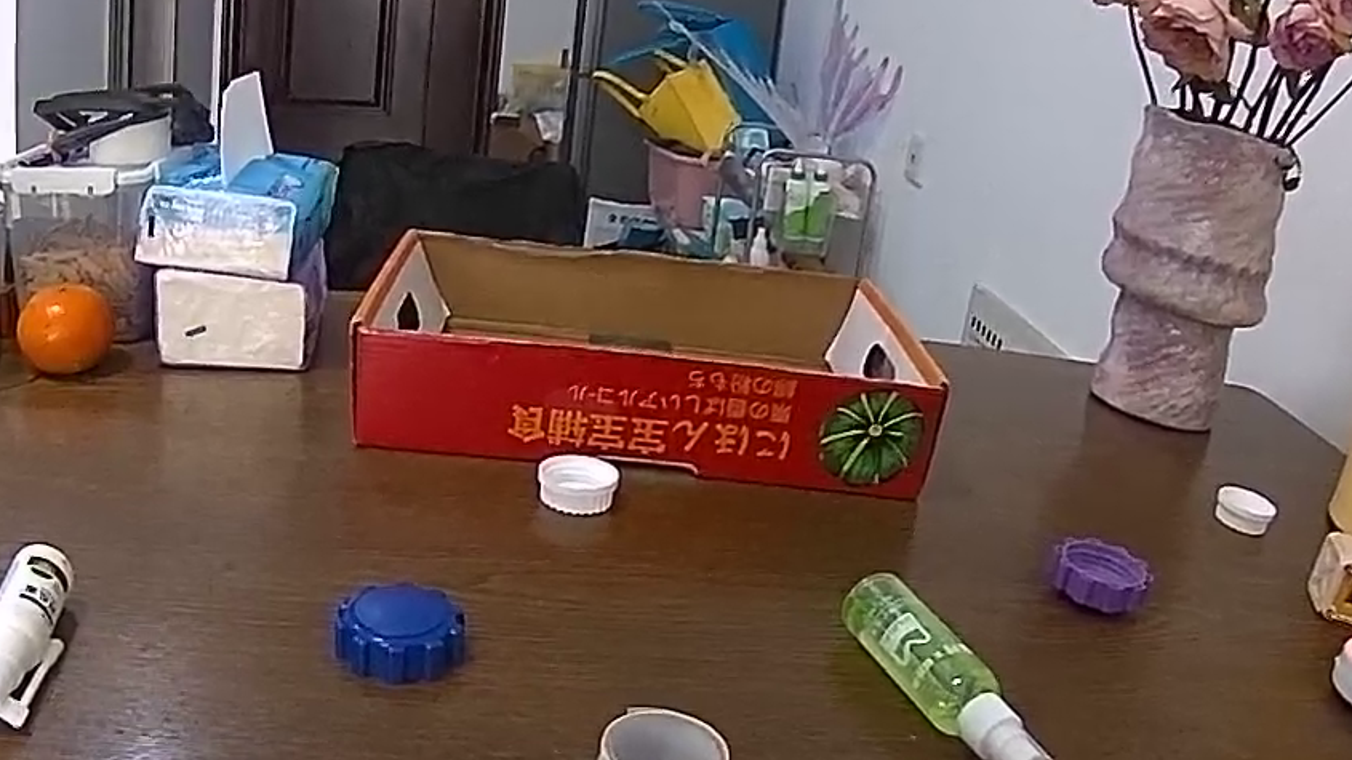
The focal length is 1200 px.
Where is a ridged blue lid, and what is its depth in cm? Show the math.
Pixel: (392, 629)
Edge pixels: (333, 633), (466, 633)
Size in the image = 466 - 333 = 133 px
Actual size ≈ 5.3 cm
Distance from the camera = focal length × actual size / size in the image = 1200 × 5.3 / 133 = 47.8 cm
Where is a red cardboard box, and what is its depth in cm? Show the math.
Pixel: (482, 348)
Edge pixels: (350, 334), (946, 393)
Size in the image = √((946 - 350)² + (393 - 334)²) = 599 px
Actual size ≈ 32.5 cm
Distance from the camera = focal length × actual size / size in the image = 1200 × 32.5 / 599 = 65.1 cm
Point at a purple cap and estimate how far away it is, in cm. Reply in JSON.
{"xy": [1095, 572], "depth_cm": 57.4}
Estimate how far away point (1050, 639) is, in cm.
54.7
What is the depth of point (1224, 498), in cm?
70.0
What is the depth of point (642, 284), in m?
0.83
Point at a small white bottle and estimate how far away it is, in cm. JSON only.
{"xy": [20, 629], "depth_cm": 42.8}
